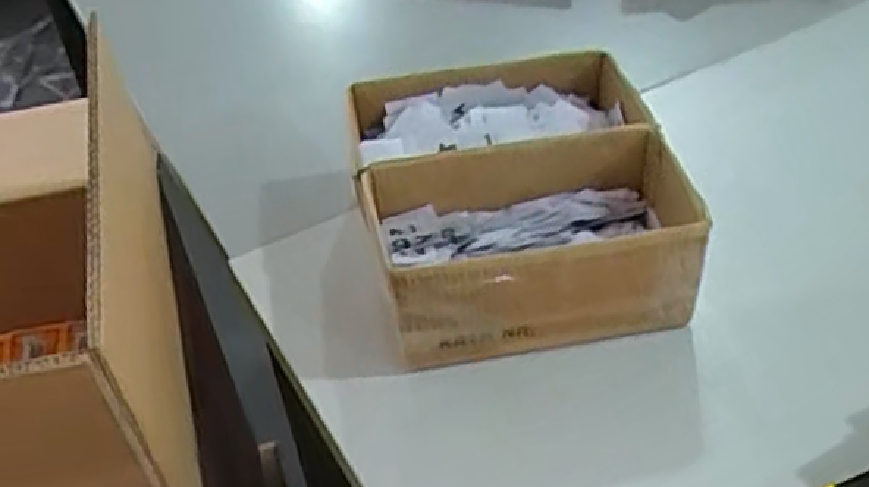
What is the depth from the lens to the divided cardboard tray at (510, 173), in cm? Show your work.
Opposite edges: (367, 230), (688, 177)
True size across the view ≈ 19.1 cm
Size in the image = sqrt((688 - 367)^2 + (230 - 177)^2) = 325 px
Focal length ≈ 930 px
Depth = focal length * true size / size in the image = 930 * 19.1 / 325 = 54.7 cm
